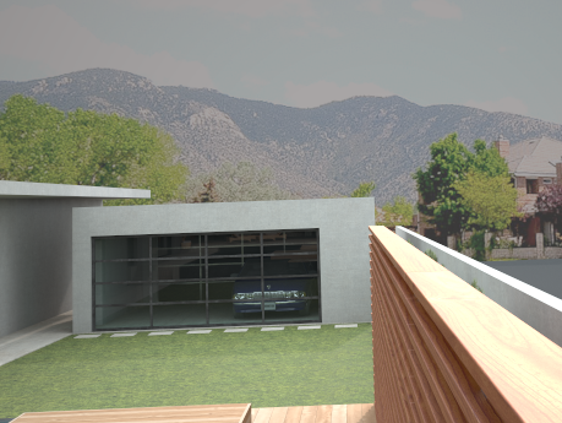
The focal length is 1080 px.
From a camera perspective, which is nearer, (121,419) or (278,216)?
(121,419)

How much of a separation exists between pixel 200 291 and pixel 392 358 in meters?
19.9

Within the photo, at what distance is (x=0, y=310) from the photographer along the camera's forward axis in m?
24.9

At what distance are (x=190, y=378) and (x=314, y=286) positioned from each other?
7762 millimetres

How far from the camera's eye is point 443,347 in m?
2.42

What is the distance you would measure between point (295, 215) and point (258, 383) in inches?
335

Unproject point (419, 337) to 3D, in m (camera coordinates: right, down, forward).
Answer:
(0.42, 0.38, 3.30)

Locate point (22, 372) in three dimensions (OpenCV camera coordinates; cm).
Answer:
(-430, 265, 1916)

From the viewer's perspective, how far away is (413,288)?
321 cm

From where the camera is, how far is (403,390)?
4424 millimetres

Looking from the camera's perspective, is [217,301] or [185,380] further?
[217,301]

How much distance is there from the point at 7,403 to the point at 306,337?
7.66m

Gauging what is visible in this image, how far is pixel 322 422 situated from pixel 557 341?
263 centimetres

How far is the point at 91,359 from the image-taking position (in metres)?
20.4

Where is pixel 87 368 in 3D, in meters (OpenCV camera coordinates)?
(-3.24, 2.62, 19.23)

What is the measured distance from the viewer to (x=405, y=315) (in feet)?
12.9

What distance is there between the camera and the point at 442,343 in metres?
2.48

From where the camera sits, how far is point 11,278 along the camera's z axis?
2569 cm

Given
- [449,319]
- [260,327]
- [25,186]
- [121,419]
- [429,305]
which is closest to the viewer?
[449,319]

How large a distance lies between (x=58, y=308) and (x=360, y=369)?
1407 cm

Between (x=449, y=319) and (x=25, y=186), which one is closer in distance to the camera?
(x=449, y=319)

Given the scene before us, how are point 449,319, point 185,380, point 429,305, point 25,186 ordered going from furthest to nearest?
1. point 25,186
2. point 185,380
3. point 429,305
4. point 449,319

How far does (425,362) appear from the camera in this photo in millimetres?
2804
